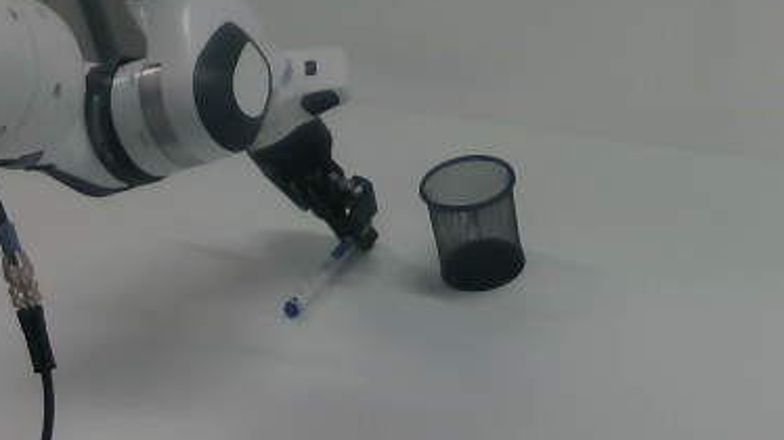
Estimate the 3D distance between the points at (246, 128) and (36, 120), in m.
0.249
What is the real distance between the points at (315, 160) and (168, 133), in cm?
19.7
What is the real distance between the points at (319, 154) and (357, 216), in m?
0.073
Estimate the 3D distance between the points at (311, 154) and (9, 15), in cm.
42.6
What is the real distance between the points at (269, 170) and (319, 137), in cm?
5.5
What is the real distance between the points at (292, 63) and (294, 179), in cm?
10.9
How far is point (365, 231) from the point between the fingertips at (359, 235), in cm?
4.1
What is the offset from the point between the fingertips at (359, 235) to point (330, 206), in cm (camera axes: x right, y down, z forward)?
-1.9, -3.1, -7.3
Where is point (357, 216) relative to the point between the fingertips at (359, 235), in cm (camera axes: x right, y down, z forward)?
0.9, -2.1, -8.3
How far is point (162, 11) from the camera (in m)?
1.019
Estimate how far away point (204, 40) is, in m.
1.018
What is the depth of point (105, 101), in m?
1.010
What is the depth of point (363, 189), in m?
1.191
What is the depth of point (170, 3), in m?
1.020
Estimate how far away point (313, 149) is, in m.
1.170
